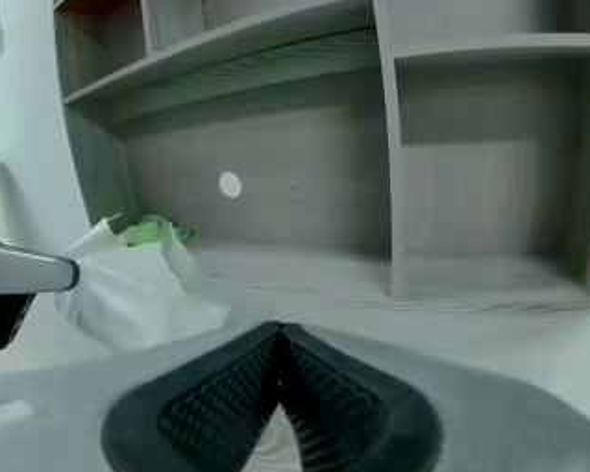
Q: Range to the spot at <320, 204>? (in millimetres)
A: 452 mm
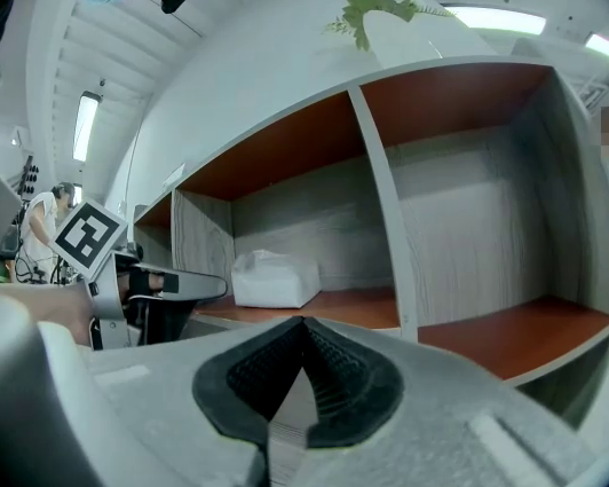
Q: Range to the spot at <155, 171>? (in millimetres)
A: 639 mm
